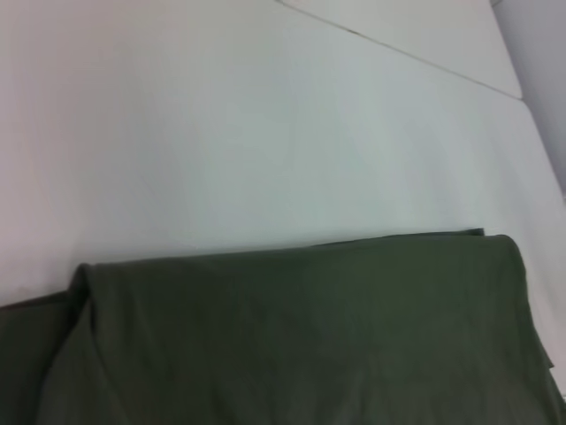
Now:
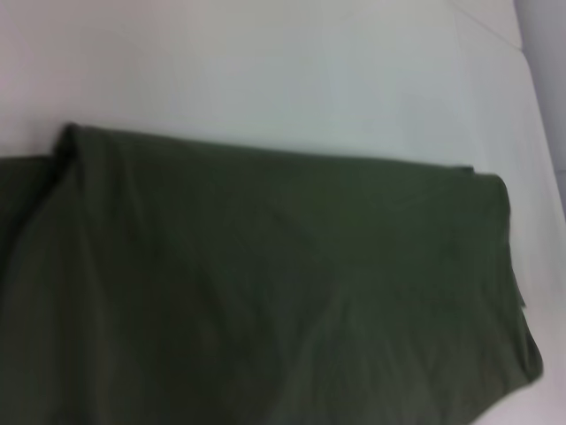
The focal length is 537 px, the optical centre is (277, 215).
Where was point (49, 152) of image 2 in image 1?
[67, 288]
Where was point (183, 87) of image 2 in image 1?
[188, 203]
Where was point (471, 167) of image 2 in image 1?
[481, 229]
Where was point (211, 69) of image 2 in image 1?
[214, 181]
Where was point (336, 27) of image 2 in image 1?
[331, 119]
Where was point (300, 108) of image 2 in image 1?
[301, 202]
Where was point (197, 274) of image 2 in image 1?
[210, 385]
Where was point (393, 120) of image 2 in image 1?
[395, 197]
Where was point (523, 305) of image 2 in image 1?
[552, 366]
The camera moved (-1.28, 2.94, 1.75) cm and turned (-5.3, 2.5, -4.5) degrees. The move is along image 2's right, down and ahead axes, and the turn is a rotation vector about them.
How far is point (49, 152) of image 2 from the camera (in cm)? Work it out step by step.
In image 1: (67, 288)
Lens distortion: small
Without the rotation = (67, 288) rotated by (5.3, -2.5, 4.5) degrees = (38, 221)
Parallax in y = 221 - 152 = 69 px
Pixels from centre = 221 - 215 = 6 px
Depth = (focal length × move down - pixels from centre × move ahead) / parallax = (537 × 2.94 - 6 × 1.75) / 69 = (1578.78 - 10.5) / 69 = 1568.28 / 69 = 22.7 cm
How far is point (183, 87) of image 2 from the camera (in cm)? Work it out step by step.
In image 1: (188, 203)
Lens distortion: small
Without the rotation = (188, 203) rotated by (5.3, -2.5, 4.5) degrees = (166, 145)
Parallax in y = 145 - 87 = 58 px
Pixels from centre = 145 - 215 = -70 px
Depth = (focal length × move down - pixels from centre × move ahead) / parallax = (537 × 2.94 - (-70) × 1.75) / 58 = (1578.78 - (-122.5)) / 58 = 1701.28 / 58 = 29.3 cm
